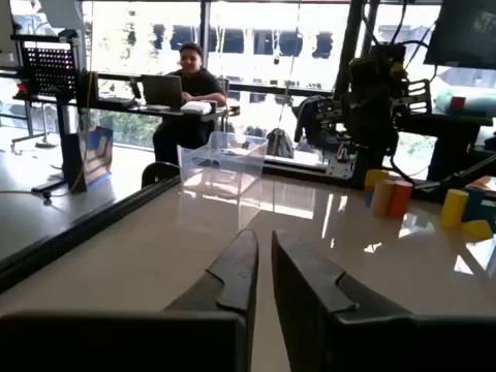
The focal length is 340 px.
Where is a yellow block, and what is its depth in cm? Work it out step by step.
Location: (456, 195)
Endpoints: (449, 227), (458, 189)
Size in pixels = √((458 - 449)² + (227 - 189)²) = 39 px
Real size ≈ 6.6 cm
Depth = focal length × real size / size in pixels = 340 × 6.6 / 39 = 57.5 cm
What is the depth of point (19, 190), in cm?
272.2
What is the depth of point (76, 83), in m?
2.284
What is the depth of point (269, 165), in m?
0.775
